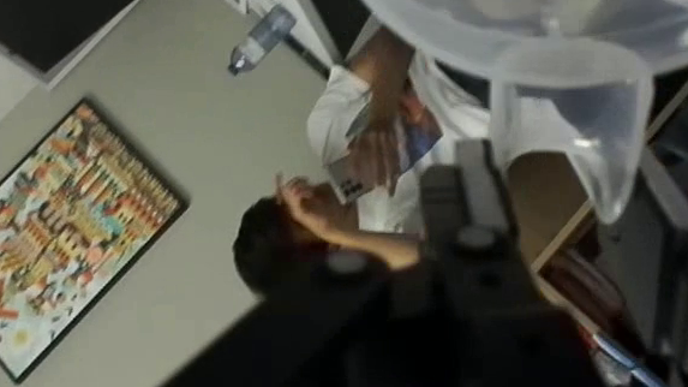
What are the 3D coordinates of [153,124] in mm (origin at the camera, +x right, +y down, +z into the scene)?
(-529, -196, 2475)

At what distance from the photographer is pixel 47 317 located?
100.20 inches

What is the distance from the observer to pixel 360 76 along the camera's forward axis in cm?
182.6

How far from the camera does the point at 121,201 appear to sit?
2.493 m

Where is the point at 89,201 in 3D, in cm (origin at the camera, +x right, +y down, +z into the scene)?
(-70.7, 1.7, 251.2)

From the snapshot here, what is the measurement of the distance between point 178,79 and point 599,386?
2.440m

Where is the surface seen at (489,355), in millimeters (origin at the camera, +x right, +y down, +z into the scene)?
(16, 18, 100)

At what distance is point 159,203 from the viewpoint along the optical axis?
2.475m

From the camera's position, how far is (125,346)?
2.505 m

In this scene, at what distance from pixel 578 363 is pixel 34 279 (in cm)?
261.6

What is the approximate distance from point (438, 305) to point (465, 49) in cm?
4.5

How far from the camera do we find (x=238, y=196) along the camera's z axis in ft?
7.987

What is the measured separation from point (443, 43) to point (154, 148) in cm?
239.7

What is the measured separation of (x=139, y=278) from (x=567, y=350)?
247.6 centimetres

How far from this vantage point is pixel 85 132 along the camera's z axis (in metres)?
2.507

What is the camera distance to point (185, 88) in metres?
2.457

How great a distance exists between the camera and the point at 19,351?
256.4 centimetres
